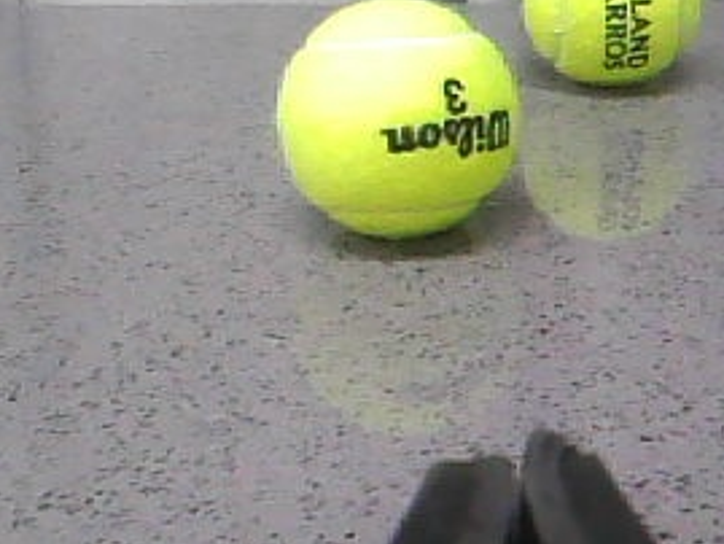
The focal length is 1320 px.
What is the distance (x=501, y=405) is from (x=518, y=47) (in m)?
0.301

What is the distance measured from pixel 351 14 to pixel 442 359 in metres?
0.106

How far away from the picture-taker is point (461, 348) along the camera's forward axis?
0.324 meters

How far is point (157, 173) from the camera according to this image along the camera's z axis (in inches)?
17.53

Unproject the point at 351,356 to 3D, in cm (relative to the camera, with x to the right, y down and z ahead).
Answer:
(-0.2, 2.1, 32.3)

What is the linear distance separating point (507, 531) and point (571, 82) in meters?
0.428

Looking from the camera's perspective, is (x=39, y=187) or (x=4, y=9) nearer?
(x=39, y=187)

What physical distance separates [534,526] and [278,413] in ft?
0.652

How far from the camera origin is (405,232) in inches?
14.60

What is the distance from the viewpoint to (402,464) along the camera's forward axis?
280mm

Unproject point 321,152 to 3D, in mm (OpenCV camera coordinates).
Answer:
(-11, -32, 358)

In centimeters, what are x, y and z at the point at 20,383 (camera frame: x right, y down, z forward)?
(-7.9, 2.6, 32.3)

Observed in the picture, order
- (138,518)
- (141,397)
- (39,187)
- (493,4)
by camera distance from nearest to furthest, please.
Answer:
(138,518) → (141,397) → (39,187) → (493,4)

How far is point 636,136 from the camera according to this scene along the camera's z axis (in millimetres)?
456

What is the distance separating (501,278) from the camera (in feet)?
1.177

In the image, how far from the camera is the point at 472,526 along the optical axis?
10.5 centimetres

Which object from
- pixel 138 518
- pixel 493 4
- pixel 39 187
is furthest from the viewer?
pixel 493 4

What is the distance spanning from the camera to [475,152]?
35.7 centimetres

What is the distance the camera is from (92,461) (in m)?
0.289

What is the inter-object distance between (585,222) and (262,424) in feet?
0.448

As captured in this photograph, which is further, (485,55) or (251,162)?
(251,162)

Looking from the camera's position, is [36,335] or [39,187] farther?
[39,187]

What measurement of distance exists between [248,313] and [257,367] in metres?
0.028
